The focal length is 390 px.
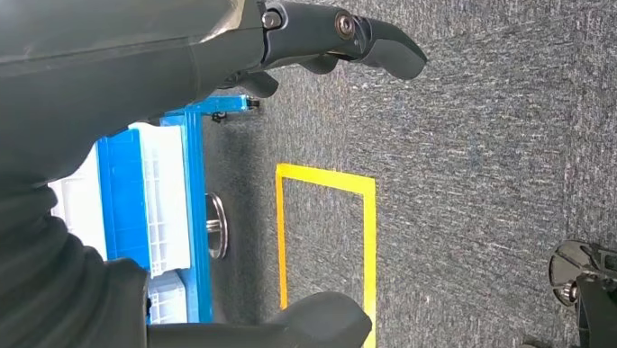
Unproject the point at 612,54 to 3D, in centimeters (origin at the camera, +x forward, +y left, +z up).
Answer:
(42.9, -35.6, 14.0)

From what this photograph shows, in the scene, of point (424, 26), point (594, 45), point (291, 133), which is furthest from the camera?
point (291, 133)

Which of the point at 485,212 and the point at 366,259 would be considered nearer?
the point at 485,212

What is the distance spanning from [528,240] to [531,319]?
4.59 inches

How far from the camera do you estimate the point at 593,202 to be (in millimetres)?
467

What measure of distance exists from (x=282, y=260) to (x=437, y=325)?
0.500 metres

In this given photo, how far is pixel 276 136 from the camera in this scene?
3.391ft

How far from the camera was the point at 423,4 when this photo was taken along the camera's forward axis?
62.0 centimetres

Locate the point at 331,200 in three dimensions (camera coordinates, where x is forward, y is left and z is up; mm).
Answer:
(877, -54, -58)

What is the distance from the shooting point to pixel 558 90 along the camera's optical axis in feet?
1.573

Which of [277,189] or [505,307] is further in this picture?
[277,189]

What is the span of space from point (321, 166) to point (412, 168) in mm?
261

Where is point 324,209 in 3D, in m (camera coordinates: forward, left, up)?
(0.901, -0.038, -0.080)

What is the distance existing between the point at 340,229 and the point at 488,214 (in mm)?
355

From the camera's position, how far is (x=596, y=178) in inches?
18.10

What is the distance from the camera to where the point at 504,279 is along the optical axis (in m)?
0.574

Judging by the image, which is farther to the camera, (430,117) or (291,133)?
(291,133)

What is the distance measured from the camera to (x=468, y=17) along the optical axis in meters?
0.562

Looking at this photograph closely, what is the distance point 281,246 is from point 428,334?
19.03 inches

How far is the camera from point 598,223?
46.5 centimetres

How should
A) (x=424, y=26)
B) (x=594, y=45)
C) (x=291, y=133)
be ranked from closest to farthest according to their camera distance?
(x=594, y=45), (x=424, y=26), (x=291, y=133)

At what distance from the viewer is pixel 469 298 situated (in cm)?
62.5

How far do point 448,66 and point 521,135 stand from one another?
0.525 feet
